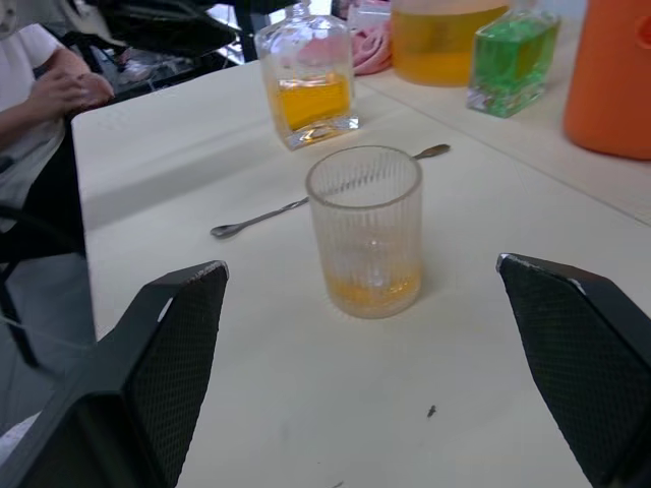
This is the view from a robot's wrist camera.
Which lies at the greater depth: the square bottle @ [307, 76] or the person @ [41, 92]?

The person.

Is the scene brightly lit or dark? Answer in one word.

Bright

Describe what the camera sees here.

A ribbed clear tumbler with a little yellow-orange liquid stands on a white table between two dark gripper fingers, with a long thin metal stirring spoon lying behind it. Farther back are square bottles holding orange and green liquid, a larger container of amber liquid, something pink and an orange object. Part of a seated person is visible at the left edge.

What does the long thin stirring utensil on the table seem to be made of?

Shiny metal

